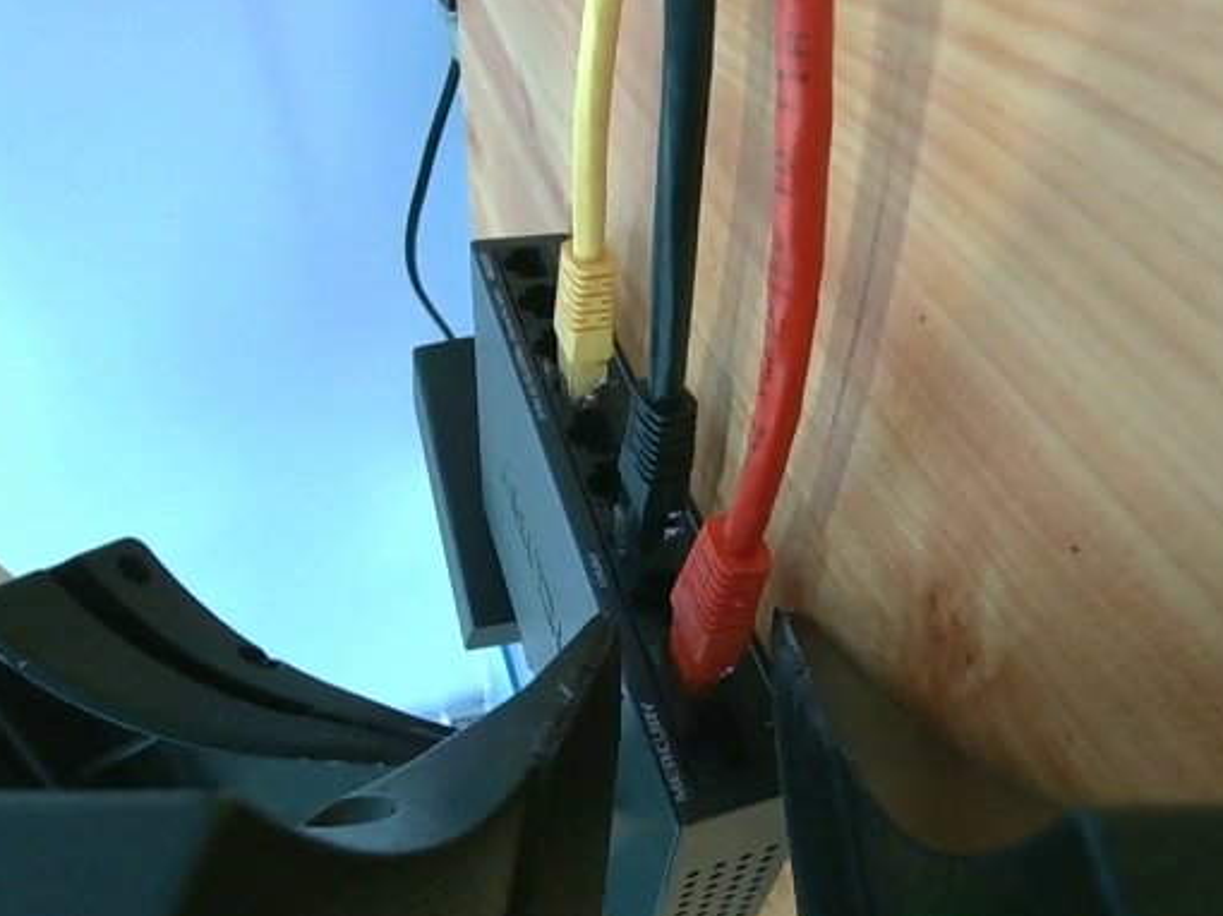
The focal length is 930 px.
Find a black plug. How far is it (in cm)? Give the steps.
Location: (655, 461)
Edge pixels: (618, 461), (689, 473)
Apparent size = √((689 − 618)² + (473 − 461)²) = 72 px
Actual size ≈ 1.3 cm
Depth = focal length × actual size / apparent size = 930 × 1.3 / 72 = 16.8 cm
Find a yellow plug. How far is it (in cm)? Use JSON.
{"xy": [586, 281], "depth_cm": 17.8}
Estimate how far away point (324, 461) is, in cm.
53.0
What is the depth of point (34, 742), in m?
0.167
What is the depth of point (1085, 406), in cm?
8.0
